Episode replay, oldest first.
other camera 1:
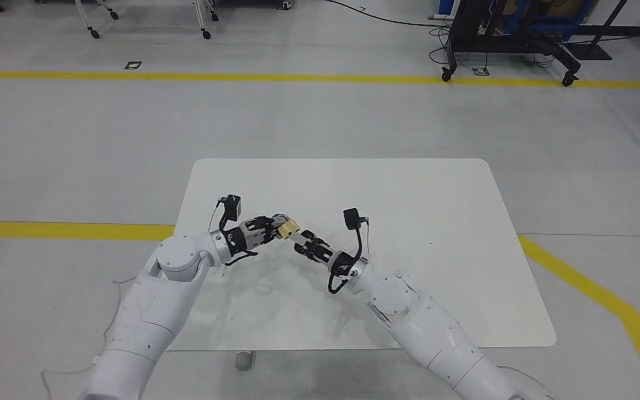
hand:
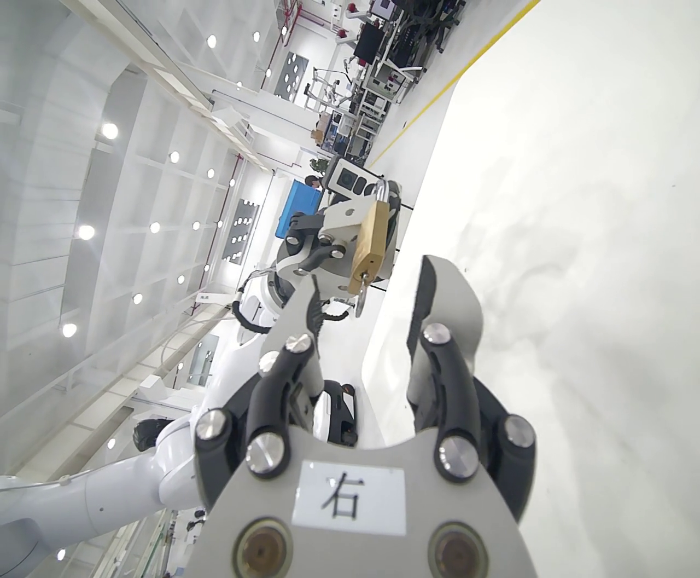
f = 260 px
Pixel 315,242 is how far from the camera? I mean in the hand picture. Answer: It's 17.8 cm away.
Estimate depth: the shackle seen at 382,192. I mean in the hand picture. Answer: The shackle seen at 382,192 sits about 14.4 cm away.
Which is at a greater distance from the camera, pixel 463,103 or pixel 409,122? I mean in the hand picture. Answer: Pixel 409,122 is deeper.
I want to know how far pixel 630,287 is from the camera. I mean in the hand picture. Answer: 13.0 cm from the camera.
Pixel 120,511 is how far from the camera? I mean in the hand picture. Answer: Roughly 30.8 cm from the viewpoint.
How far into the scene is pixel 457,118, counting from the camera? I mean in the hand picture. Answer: Looks like 40.8 cm.
